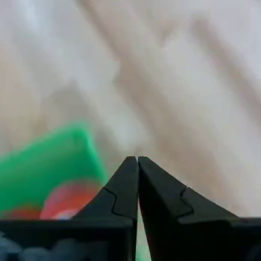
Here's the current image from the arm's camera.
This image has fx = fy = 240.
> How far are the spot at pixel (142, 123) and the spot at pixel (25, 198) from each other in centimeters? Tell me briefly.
That's roughly 13.4 cm.
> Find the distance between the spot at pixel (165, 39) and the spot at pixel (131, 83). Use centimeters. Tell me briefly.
Just about 4.9 cm.
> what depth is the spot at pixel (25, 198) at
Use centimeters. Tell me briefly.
22.8 cm, roughly.
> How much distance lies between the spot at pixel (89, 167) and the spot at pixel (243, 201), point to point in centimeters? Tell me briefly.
About 13.9 cm apart.
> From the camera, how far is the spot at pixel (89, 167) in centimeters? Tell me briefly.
Its depth is about 22.4 cm.
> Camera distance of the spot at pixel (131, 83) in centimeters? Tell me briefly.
21.9 cm, roughly.
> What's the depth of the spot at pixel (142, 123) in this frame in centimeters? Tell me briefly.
Looks like 21.9 cm.
